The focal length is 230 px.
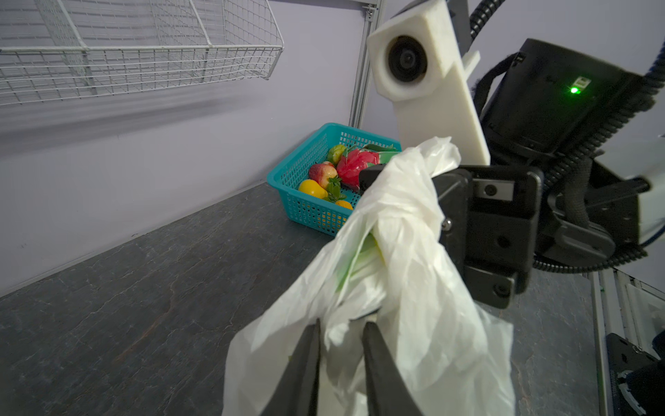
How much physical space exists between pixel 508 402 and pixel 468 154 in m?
0.106

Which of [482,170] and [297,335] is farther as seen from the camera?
[482,170]

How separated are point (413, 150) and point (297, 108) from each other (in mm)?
589

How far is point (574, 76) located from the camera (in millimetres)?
141

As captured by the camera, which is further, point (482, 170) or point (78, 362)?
point (78, 362)

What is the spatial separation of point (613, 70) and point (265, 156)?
602mm

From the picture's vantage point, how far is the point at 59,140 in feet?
1.091

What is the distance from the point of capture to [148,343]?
0.315 m

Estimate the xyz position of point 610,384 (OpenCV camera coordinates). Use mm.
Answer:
(418, 256, 356)

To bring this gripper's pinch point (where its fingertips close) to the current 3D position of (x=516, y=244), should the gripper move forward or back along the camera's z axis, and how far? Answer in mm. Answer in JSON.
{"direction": "forward", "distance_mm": 22}

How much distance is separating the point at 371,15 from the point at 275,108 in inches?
15.00

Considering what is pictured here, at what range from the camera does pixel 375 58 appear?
115mm

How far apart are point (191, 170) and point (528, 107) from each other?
21.46 inches

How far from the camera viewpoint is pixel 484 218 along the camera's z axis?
0.123 meters

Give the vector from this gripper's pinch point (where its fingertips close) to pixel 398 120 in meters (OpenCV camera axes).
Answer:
(0.037, -0.097, 0.043)

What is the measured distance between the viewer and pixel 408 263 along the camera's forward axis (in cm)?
7.8

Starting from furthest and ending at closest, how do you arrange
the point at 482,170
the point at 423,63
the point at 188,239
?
the point at 188,239 → the point at 482,170 → the point at 423,63

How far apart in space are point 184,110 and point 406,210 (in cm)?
49.3

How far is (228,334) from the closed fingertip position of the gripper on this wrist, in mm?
311

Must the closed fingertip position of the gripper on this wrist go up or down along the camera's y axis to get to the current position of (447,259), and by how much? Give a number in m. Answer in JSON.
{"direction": "up", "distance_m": 0.033}

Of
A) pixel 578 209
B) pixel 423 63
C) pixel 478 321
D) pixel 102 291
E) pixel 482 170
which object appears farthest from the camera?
pixel 102 291

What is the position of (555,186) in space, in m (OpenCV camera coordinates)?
(0.162, -0.013, 0.173)

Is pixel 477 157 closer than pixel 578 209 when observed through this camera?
Yes

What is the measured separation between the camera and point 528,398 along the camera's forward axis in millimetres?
327

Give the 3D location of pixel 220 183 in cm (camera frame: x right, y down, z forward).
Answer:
(-27.4, -4.7, 55.4)

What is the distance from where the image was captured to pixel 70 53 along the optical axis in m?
0.197

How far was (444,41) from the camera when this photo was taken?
101mm
